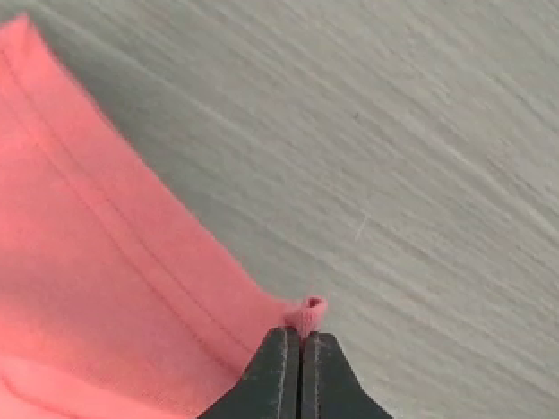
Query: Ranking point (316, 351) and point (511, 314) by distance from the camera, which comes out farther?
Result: point (511, 314)
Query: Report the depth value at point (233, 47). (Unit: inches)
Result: approximately 11.8 inches
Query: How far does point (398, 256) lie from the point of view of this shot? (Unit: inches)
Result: approximately 13.3 inches
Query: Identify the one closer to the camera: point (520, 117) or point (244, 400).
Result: point (244, 400)
